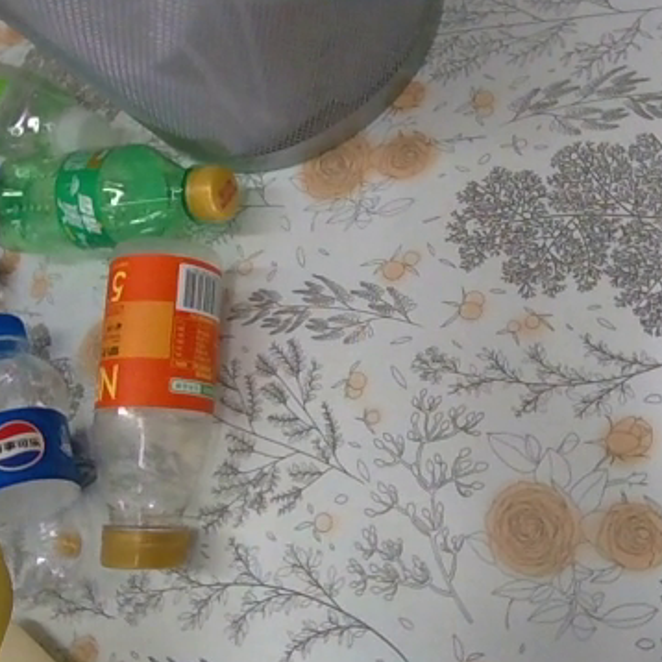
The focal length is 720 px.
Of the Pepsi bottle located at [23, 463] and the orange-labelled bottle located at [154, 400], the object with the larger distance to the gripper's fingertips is the Pepsi bottle.
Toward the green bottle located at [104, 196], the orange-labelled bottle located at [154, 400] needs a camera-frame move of 4 cm to the left, 10 cm up and 5 cm forward.
